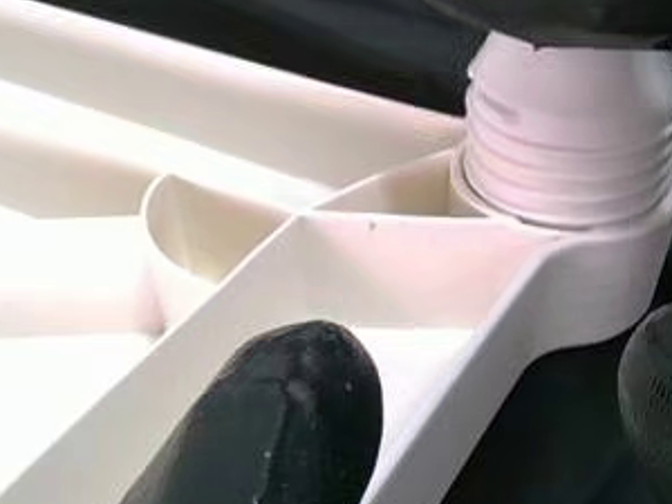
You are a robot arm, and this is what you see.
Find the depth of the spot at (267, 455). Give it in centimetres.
6.9 centimetres
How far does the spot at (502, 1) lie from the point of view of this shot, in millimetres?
150 millimetres
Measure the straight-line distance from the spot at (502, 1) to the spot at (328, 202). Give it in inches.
2.8 inches
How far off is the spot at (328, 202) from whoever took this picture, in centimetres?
20.8 centimetres
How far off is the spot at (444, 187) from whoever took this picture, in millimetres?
223 millimetres
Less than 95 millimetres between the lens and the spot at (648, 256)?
no
